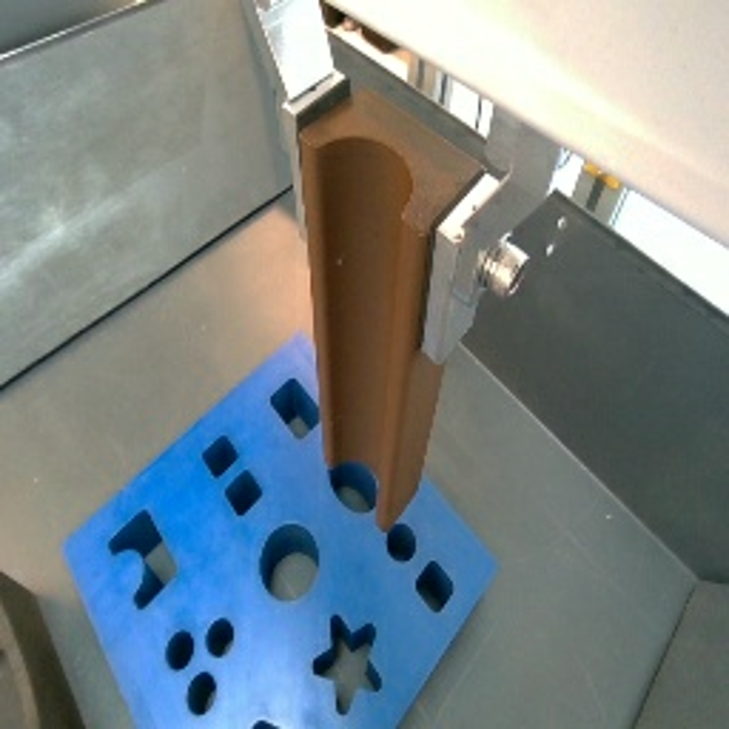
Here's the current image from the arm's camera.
**What depth does the camera see the spot at pixel column 519, row 588 at?**
Close to 36 centimeters.

**What depth does the camera see the spot at pixel column 548, row 152 at?**
Close to 9 centimeters.

**What depth does the camera see the spot at pixel column 155, row 408 at?**
Close to 43 centimeters.

**What depth does the camera see the spot at pixel column 306, row 371 at?**
Close to 39 centimeters.

**What depth does the camera see the spot at pixel column 55, row 226 at?**
Close to 46 centimeters.

**What depth does the camera see the spot at pixel column 212, row 103 at?**
Close to 54 centimeters.

**What's the distance from my viewpoint to the spot at pixel column 408, row 300?**
Roughly 12 centimeters from the viewpoint.

**So how far is the spot at pixel column 519, row 588 from the spot at pixel column 306, row 371?**
~23 centimeters

